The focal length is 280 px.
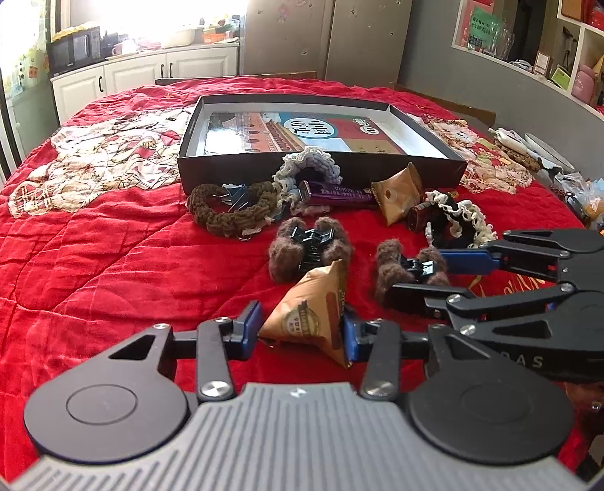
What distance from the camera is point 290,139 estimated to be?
13.60 inches

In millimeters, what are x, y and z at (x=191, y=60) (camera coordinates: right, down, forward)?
(-676, -1126, 1412)

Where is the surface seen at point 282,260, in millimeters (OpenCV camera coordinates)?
(-10, 12, 174)

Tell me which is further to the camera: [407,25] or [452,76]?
[407,25]

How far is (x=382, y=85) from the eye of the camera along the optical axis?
4.759ft

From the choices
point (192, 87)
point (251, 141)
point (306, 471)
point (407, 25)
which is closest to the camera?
point (306, 471)

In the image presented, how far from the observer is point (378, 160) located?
264 mm

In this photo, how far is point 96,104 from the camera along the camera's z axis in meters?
0.458

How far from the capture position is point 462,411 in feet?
0.152

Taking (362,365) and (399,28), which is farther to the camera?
(399,28)

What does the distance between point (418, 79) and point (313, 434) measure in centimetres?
176.6

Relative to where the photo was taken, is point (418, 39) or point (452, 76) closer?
point (452, 76)

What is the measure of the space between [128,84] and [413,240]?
76.78 inches

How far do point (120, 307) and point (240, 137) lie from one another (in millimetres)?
257

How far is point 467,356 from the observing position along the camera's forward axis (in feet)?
0.248

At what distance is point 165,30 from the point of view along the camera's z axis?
128.5cm

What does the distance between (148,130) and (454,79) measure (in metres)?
1.407

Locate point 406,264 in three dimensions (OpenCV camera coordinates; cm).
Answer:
(7.2, 1.6, 17.8)

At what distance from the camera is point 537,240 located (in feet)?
0.471

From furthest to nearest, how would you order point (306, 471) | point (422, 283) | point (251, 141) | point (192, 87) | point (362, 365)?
1. point (192, 87)
2. point (251, 141)
3. point (422, 283)
4. point (362, 365)
5. point (306, 471)

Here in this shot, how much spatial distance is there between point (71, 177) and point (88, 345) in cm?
24.7

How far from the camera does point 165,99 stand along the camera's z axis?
466 millimetres

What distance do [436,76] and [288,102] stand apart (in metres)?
1.284
